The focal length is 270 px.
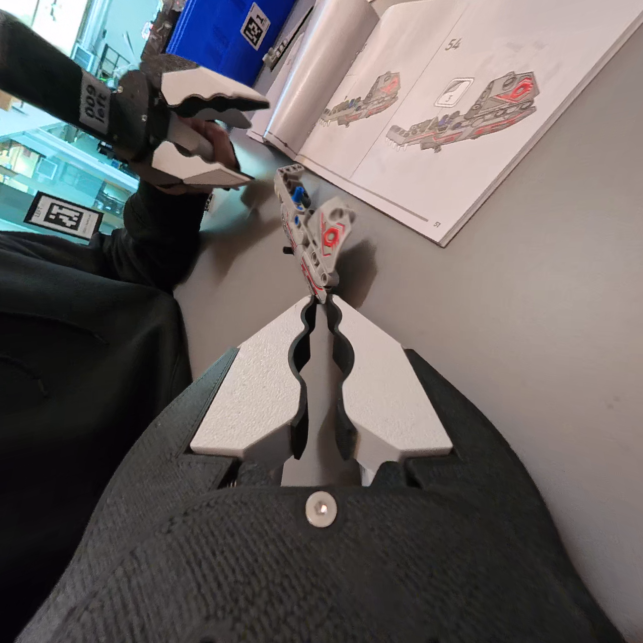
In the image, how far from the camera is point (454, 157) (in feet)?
0.450

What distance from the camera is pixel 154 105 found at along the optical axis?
0.234 meters

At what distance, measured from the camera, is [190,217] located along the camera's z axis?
0.349 metres

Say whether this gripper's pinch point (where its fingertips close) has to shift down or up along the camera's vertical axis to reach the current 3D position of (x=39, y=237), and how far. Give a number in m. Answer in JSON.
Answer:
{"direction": "up", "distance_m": 0.102}

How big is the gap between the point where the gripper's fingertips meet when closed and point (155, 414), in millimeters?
226

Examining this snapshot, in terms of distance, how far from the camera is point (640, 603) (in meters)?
0.066

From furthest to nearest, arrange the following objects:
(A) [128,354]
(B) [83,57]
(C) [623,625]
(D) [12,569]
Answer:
(B) [83,57]
(A) [128,354]
(D) [12,569]
(C) [623,625]

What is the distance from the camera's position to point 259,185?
30.3 cm

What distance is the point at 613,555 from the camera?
71 mm

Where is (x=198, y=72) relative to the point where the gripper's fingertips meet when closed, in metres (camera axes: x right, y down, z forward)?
(-0.096, -0.180, 0.057)

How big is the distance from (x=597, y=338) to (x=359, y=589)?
98 mm

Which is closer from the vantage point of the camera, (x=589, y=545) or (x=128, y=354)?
(x=589, y=545)

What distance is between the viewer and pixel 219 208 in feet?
1.250

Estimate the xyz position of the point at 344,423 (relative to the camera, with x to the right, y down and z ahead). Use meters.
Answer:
(0.006, 0.027, 0.072)

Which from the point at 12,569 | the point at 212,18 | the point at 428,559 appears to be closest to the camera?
the point at 428,559

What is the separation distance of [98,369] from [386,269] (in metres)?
0.309

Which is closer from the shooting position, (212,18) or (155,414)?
(155,414)

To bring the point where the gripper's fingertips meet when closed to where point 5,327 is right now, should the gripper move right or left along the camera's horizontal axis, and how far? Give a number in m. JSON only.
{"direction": "left", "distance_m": 0.311}

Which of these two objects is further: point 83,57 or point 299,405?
point 83,57

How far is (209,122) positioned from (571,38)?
28.9 cm

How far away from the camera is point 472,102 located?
0.139 meters

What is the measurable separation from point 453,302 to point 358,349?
54mm

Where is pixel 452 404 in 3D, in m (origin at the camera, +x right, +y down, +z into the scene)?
(0.036, 0.023, 0.075)

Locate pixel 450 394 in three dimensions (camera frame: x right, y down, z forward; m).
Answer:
(0.037, 0.021, 0.078)

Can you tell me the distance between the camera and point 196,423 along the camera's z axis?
6.9 centimetres

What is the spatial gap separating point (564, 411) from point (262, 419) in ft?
0.305
